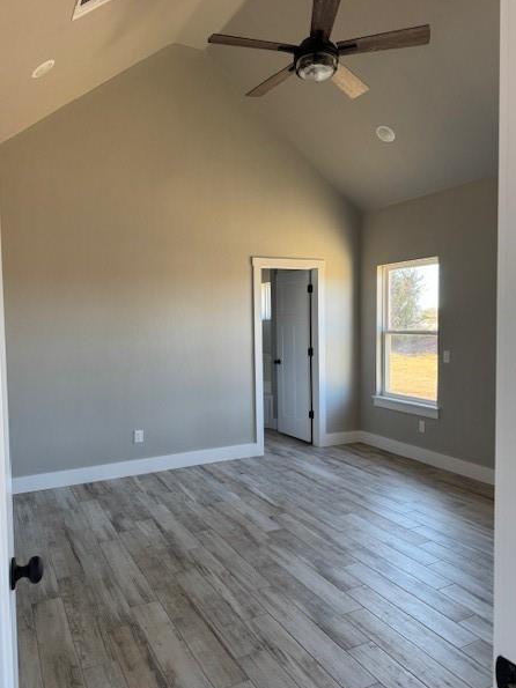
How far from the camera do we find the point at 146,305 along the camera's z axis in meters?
4.88

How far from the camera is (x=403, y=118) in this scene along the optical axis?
4265 millimetres

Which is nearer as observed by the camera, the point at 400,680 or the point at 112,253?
the point at 400,680

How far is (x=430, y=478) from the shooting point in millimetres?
4717

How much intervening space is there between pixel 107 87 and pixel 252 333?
9.23ft

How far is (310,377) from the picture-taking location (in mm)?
5998

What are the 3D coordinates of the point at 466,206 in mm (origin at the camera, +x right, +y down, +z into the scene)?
(2009, -1324, 4665)

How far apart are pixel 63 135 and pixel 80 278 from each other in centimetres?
130

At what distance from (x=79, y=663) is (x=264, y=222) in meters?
4.37

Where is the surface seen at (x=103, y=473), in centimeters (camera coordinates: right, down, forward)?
(-151, 126, 473)

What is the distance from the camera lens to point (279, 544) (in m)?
3.39

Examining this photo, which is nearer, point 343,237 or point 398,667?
point 398,667

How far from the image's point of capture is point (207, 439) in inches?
207

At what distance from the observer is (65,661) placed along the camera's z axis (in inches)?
88.2

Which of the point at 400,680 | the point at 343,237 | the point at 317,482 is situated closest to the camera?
the point at 400,680

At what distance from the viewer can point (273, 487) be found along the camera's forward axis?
454 centimetres

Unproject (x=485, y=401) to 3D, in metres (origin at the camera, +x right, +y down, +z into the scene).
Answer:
(2.13, 0.54, 4.54)

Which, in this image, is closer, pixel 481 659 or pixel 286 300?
pixel 481 659

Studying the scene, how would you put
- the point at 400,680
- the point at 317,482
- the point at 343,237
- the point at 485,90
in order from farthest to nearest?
the point at 343,237, the point at 317,482, the point at 485,90, the point at 400,680

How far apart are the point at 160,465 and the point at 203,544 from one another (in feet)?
5.64

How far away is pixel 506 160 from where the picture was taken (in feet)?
2.24

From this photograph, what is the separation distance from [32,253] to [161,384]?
67.7 inches

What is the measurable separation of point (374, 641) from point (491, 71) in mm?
3670
